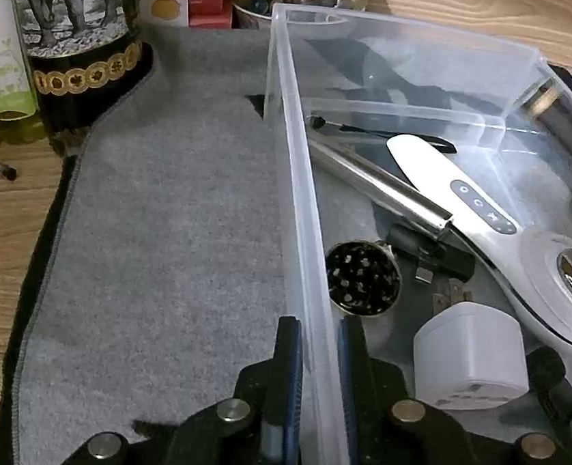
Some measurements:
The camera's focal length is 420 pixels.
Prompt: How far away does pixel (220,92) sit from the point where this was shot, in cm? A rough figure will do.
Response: 26

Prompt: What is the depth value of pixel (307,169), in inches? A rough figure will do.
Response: 5

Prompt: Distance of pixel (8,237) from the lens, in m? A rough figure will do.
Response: 0.20

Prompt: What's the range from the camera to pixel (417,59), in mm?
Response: 213

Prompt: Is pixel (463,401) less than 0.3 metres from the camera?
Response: Yes

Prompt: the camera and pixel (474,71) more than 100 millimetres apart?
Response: Yes

